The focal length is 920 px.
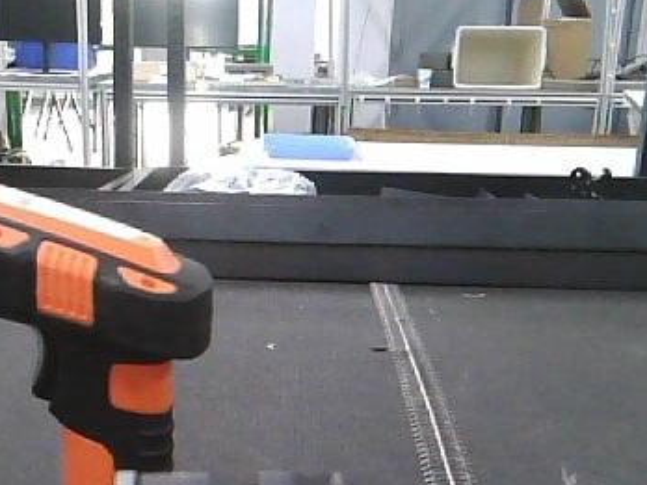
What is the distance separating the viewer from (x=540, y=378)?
69.8cm

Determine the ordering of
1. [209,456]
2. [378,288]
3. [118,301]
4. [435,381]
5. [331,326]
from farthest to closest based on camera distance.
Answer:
[378,288]
[331,326]
[435,381]
[209,456]
[118,301]

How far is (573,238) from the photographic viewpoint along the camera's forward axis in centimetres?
94.3

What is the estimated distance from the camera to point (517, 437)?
1.942ft

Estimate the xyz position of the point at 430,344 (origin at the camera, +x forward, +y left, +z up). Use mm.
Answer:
(759, -86, -84)

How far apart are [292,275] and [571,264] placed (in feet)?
0.906

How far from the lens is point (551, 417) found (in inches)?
24.62

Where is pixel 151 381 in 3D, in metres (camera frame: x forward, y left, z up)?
(0.348, 0.066, -0.054)

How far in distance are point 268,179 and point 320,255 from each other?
0.774 m

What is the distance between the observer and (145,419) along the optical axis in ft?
1.149

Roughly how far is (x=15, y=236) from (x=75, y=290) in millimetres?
29

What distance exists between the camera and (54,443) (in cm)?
54.7

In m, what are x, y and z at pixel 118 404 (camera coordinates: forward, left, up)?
(0.346, 0.078, -0.062)

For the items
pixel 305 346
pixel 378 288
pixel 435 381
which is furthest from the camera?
pixel 378 288

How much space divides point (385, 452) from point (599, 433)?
14.5 cm

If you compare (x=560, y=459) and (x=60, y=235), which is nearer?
(x=60, y=235)

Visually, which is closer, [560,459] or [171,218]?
[560,459]

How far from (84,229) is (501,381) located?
42.3cm

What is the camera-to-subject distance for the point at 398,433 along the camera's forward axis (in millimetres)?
587

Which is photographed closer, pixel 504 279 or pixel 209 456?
pixel 209 456

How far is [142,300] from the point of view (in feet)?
1.058

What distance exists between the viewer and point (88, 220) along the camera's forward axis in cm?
34.6

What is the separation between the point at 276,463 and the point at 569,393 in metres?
0.242
